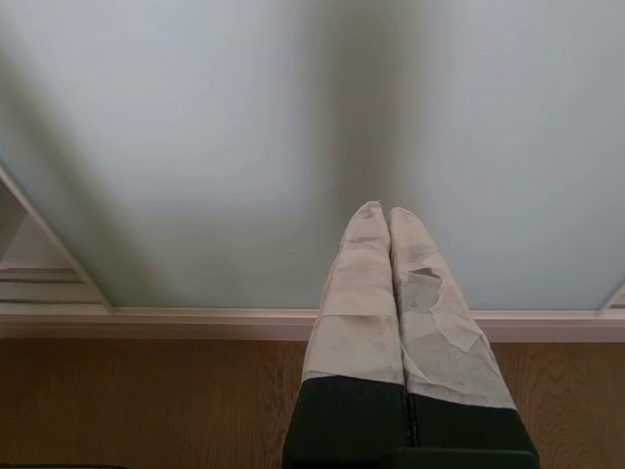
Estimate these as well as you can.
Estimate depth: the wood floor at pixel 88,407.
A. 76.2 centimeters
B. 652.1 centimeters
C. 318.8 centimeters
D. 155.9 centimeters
A
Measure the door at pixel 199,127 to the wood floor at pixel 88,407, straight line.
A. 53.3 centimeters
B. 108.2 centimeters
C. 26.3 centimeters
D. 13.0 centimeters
A
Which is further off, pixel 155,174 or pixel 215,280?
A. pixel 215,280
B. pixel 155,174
A
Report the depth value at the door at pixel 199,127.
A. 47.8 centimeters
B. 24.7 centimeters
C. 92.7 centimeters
A
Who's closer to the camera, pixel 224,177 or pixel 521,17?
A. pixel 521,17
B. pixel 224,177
A
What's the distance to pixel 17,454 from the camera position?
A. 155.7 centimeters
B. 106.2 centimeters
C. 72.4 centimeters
C
